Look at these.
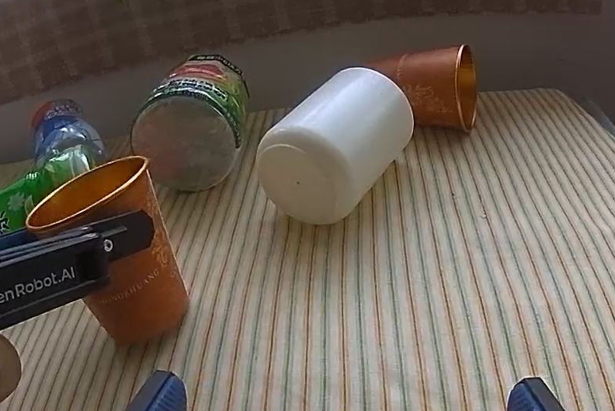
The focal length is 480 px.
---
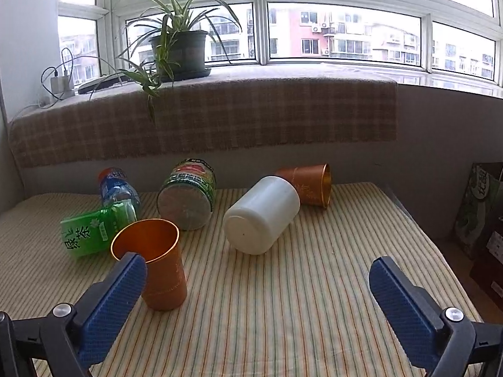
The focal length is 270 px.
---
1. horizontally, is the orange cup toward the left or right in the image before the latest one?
right
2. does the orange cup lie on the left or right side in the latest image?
left
